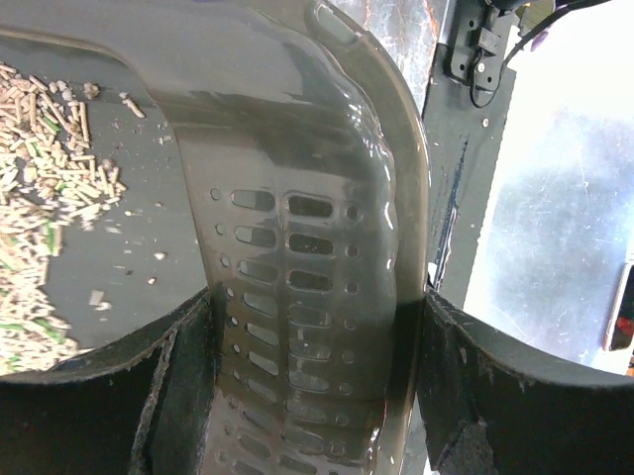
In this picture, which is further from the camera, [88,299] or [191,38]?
[88,299]

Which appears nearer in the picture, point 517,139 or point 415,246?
point 415,246

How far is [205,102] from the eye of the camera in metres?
0.093

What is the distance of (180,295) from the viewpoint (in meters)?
0.293

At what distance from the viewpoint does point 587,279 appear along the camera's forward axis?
0.571m

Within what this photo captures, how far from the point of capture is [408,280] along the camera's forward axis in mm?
116

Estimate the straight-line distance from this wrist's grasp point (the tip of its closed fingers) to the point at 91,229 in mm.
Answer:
187

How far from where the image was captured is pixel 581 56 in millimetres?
464

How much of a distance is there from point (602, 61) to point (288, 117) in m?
0.568

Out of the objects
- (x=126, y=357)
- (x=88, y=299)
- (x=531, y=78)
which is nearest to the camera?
(x=126, y=357)

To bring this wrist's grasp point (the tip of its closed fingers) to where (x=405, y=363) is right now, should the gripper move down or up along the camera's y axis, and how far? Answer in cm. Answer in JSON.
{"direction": "down", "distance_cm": 1.9}

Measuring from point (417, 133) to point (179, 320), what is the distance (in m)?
0.082

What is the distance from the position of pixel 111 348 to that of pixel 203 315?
0.029m

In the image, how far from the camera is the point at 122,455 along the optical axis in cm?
6.8

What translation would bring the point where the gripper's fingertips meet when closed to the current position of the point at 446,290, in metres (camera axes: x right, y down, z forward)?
(0.139, 0.038, 0.280)

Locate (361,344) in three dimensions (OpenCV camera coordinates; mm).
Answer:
(11, 31, 113)

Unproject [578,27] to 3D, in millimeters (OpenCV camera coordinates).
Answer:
(299, -248, 451)

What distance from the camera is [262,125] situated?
0.312 ft

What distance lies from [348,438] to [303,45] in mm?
113

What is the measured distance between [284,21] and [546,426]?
0.327ft

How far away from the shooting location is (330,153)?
0.321 ft

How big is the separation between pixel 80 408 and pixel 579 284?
654 millimetres

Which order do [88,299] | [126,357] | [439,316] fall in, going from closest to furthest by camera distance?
1. [126,357]
2. [439,316]
3. [88,299]

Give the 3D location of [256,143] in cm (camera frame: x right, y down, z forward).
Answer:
(-1.7, -2.4, 10.0)

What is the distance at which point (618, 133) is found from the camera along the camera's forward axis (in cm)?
53.2

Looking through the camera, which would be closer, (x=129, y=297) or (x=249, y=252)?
(x=249, y=252)

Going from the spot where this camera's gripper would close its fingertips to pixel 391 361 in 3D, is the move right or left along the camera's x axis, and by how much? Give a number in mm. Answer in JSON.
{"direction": "right", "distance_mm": 23}
